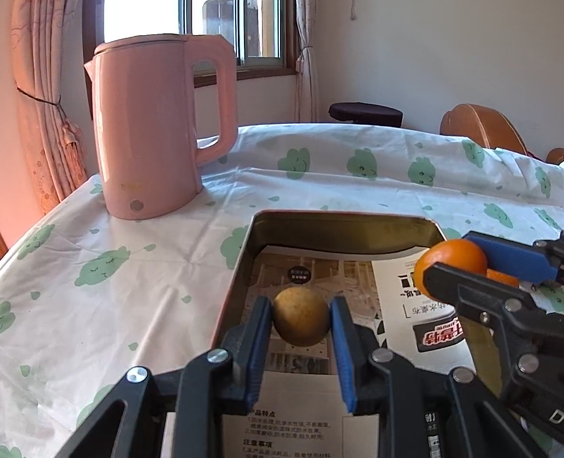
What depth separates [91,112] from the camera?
0.728 m

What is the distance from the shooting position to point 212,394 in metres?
0.062

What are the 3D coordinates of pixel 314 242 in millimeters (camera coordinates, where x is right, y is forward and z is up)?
(28, 233, -12)

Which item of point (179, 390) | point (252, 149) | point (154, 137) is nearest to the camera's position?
point (179, 390)

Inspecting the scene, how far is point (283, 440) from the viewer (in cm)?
10.9

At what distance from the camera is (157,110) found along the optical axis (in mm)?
254

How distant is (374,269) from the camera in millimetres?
214

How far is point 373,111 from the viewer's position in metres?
1.856

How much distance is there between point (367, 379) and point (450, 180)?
0.377 m

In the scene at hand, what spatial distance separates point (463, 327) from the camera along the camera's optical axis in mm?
143

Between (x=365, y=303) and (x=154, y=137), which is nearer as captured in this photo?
(x=365, y=303)

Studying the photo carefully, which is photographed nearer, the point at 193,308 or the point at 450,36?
the point at 193,308

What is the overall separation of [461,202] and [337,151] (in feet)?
0.635

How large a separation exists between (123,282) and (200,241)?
0.282ft

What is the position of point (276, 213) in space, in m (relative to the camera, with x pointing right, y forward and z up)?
(-0.004, 0.217, 0.012)

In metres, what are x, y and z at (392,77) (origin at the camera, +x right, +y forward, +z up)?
(0.971, 1.996, 1.379)

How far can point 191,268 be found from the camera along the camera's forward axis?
0.223m

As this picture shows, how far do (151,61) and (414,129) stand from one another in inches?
97.79

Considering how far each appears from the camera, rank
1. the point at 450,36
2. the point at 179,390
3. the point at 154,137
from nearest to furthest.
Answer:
the point at 179,390 < the point at 154,137 < the point at 450,36

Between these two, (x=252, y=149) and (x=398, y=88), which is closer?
(x=252, y=149)

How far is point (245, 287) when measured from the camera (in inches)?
7.58

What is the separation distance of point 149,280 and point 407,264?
0.733 feet

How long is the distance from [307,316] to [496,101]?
8.936 feet
